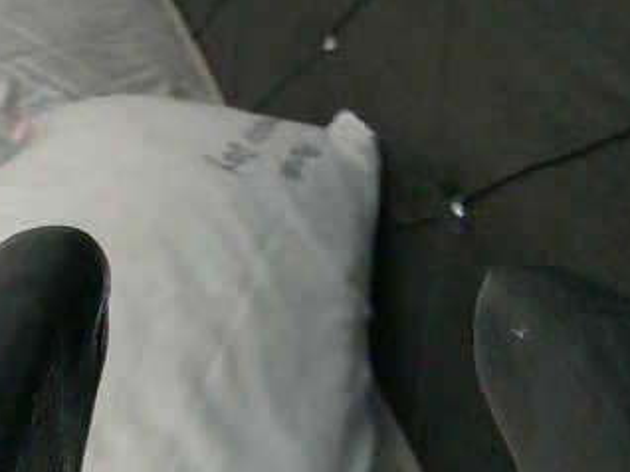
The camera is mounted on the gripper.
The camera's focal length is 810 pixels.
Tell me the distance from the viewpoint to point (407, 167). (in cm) 66.0 centimetres.
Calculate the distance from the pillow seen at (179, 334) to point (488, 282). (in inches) 11.7 inches.
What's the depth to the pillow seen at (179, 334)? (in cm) 38.6 centimetres.
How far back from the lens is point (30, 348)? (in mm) 72 millimetres.
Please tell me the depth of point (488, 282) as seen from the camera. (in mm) 105 millimetres.
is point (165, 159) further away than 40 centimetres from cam Yep.
